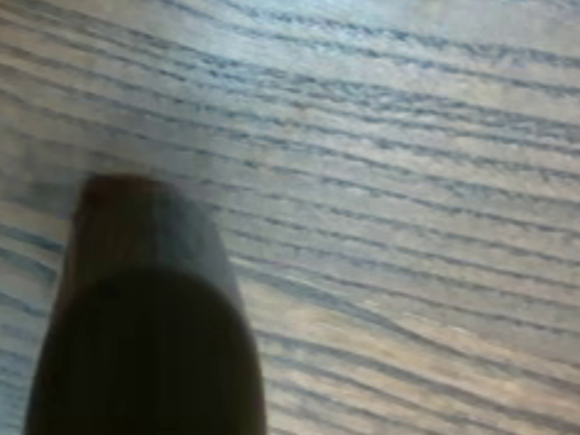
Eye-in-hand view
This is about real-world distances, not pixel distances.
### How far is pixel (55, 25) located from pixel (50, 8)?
0.3 centimeters

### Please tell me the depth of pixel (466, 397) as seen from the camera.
19.2 centimeters

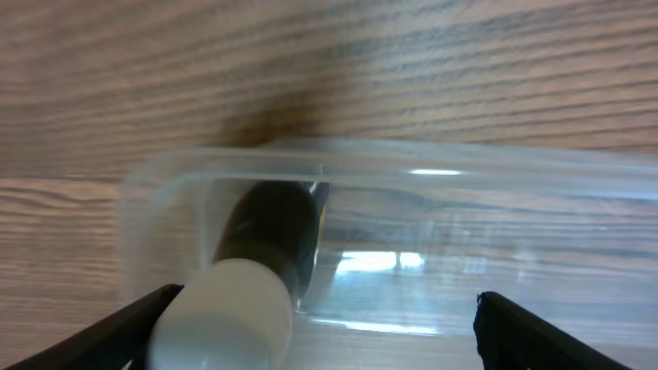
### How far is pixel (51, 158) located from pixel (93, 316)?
10.2 centimeters

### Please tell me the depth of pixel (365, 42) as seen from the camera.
15.9 centimeters

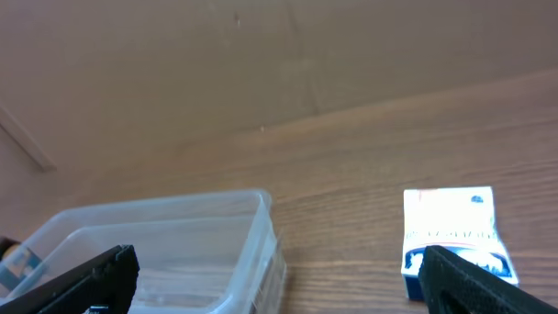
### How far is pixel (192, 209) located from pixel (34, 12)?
63.4 centimeters

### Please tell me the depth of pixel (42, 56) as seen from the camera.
68.1 centimeters

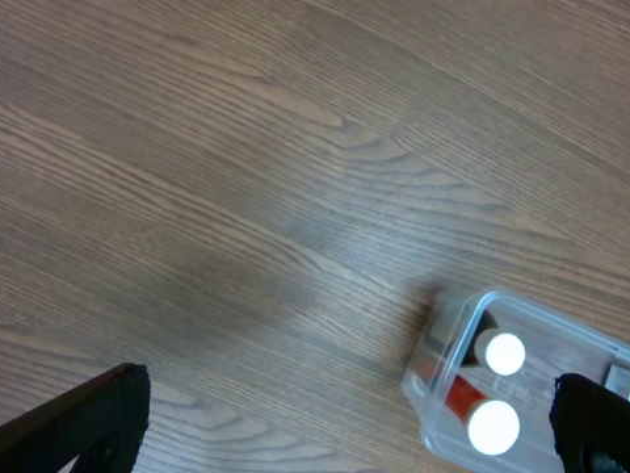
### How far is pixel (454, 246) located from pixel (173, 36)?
31.9 centimeters

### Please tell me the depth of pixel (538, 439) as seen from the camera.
41.2 centimeters

